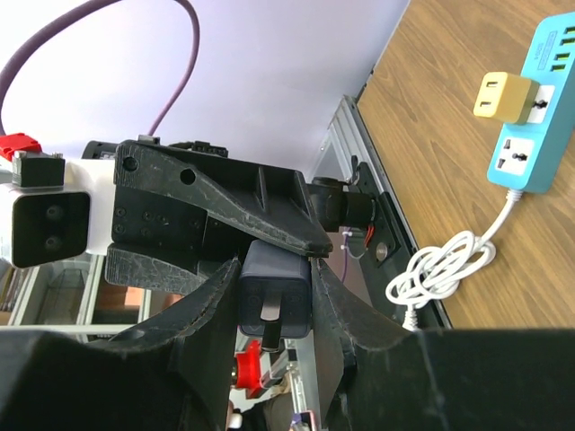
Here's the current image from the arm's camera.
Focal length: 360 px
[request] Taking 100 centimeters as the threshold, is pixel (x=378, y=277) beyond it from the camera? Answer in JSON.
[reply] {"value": false}
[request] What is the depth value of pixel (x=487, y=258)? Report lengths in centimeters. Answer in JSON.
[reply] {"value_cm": 36.6}
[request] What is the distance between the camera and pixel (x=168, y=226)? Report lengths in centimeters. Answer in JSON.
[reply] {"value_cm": 20.9}
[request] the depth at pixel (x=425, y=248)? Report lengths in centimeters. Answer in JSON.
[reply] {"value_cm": 45.9}
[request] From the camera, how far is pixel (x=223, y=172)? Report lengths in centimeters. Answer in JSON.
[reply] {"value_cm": 20.0}
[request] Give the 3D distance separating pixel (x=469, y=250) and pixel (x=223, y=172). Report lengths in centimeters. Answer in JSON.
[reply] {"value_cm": 29.8}
